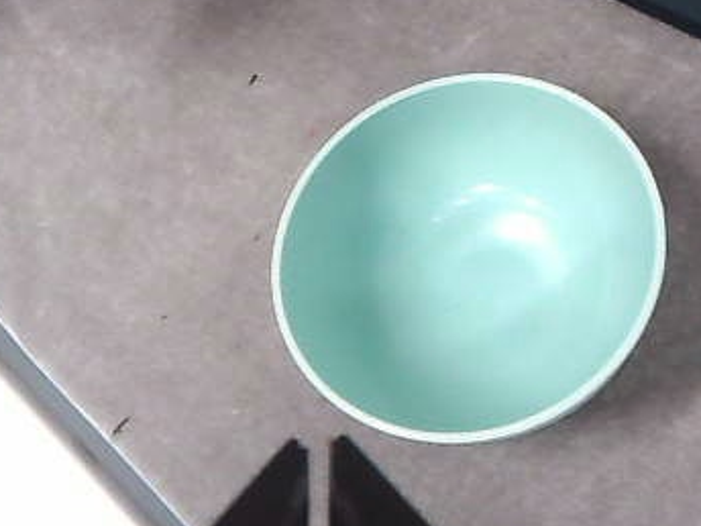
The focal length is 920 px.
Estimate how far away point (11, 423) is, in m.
0.382
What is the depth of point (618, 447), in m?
0.293
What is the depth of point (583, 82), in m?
0.346
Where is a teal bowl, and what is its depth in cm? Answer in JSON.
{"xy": [467, 266], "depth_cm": 32.6}
